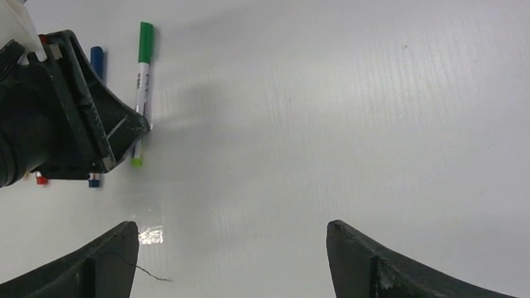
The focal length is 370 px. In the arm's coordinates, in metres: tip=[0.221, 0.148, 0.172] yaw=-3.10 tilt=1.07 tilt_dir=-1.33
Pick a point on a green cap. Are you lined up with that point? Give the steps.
Green cap: pixel (147, 31)
Spot straight below the gripper: (303, 236)
Gap right in the image ~ -0.138 m
Gap up in the image ~ 0.196 m
Image right, in the arm's axes = (cos(yaw), sin(yaw)) = (cos(-3.10), sin(-3.10)) = (-0.999, -0.042)
Image up, in the arm's axes = (-sin(yaw), cos(yaw)) = (0.042, -0.999)
Move = gap right * image right + gap up * image up = -0.138 * (-0.999, -0.042) + 0.196 * (0.042, -0.999) = (0.146, -0.190) m
New position = tip + move = (0.221, 0.148) + (0.146, -0.190) = (0.367, -0.042) m
Distance to move = sqrt(0.146**2 + (-0.190)**2) = 0.240 m
Lined up (within 0.02 m)? 0.240 >= 0.02, so no
